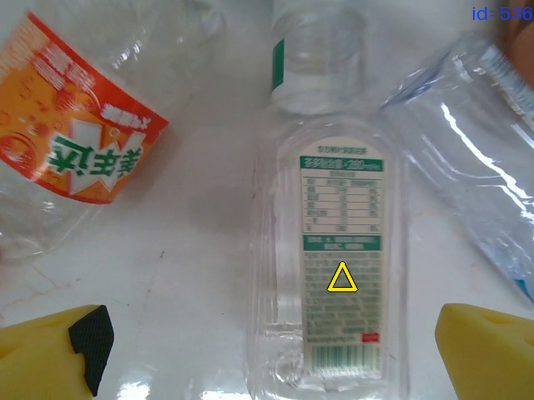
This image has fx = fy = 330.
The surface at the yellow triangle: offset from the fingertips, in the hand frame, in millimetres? right: 22 mm, up: 5 mm, forward: 14 mm
